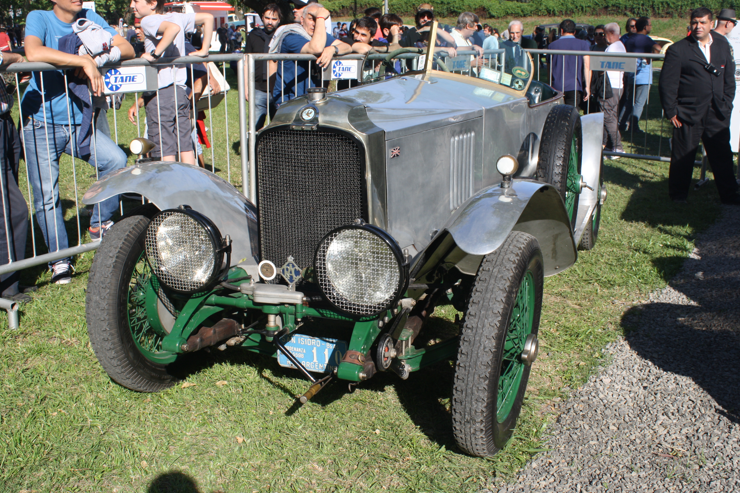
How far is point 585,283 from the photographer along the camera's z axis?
474cm

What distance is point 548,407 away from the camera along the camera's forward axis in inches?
123

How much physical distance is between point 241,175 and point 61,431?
4.24 metres

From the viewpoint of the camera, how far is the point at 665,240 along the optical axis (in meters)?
5.67

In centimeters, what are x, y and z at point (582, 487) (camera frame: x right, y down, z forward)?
(90, 103, 253)

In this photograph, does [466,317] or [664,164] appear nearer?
[466,317]

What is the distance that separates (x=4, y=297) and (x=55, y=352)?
0.99 metres

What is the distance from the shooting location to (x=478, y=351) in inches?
95.8

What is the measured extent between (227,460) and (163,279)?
0.90 m

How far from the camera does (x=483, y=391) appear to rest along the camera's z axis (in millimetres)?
2429

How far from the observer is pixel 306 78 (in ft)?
22.0

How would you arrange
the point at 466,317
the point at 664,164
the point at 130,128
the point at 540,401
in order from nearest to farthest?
the point at 466,317
the point at 540,401
the point at 664,164
the point at 130,128

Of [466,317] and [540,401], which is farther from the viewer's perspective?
[540,401]

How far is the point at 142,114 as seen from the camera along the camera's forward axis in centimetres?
1185

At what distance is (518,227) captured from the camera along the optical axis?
328 cm

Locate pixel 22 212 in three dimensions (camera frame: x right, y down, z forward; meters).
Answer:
(-2.51, -0.24, 4.28)

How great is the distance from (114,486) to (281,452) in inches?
28.5

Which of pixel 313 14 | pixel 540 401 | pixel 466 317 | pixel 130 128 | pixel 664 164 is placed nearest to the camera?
pixel 466 317

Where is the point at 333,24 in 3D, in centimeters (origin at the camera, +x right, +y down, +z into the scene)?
(-180, -1104, 2961)

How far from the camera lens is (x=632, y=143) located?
962 centimetres

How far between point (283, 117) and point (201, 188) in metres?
0.81

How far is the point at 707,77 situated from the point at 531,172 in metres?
3.38

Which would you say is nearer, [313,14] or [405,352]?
[405,352]
